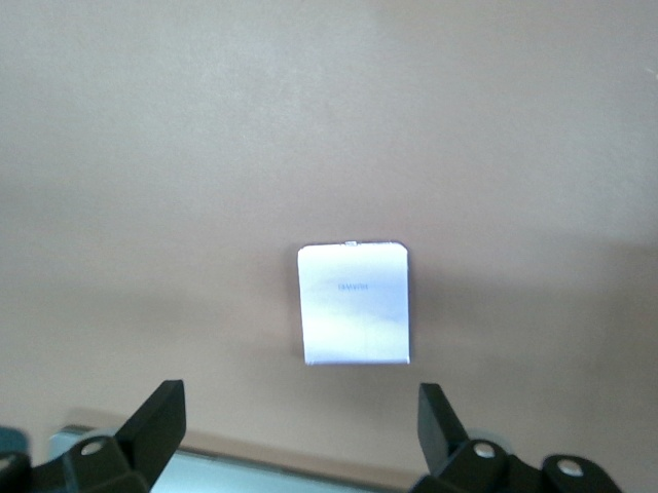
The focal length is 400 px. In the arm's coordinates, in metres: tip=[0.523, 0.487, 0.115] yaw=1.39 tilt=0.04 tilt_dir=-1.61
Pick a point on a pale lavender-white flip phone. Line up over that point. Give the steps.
Pale lavender-white flip phone: at (355, 303)
Where the gripper would land: (320, 316)
Gap right in the picture ≈ 0.024 m
Gap up in the picture ≈ 0.008 m
Picture right, in the arm's axes = (cos(yaw), sin(yaw)) = (cos(1.39), sin(1.39)) = (0.180, 0.984)
Picture up, in the arm's axes = (-sin(yaw), cos(yaw)) = (-0.984, 0.180)
Move = gap right × picture right + gap up × picture up = 0.024 × (0.180, 0.984) + 0.008 × (-0.984, 0.180) = (-0.004, 0.025) m
New position = tip + move = (0.523, 0.487) + (-0.004, 0.025) = (0.519, 0.512) m
Distance to move = √((-0.004)² + 0.025²) = 0.025 m
Lined up already (within 0.02 m)? 0.025 ≥ 0.02, so no
